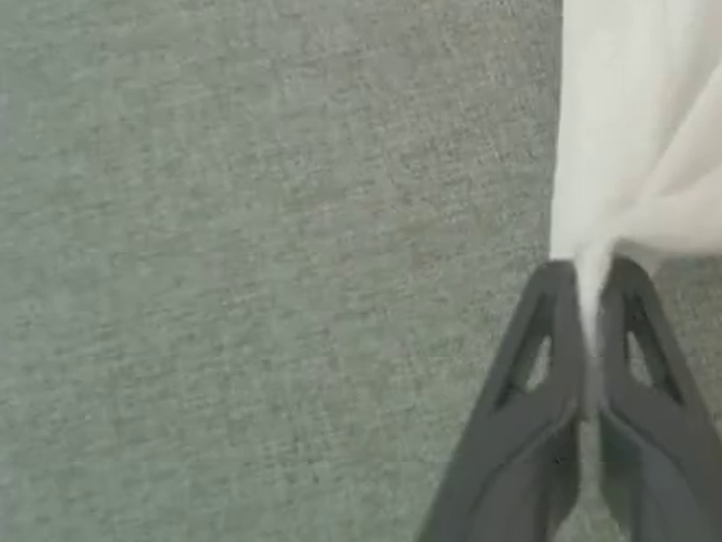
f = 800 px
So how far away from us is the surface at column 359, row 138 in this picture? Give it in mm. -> 157 mm
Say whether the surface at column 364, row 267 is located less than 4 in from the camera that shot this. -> no
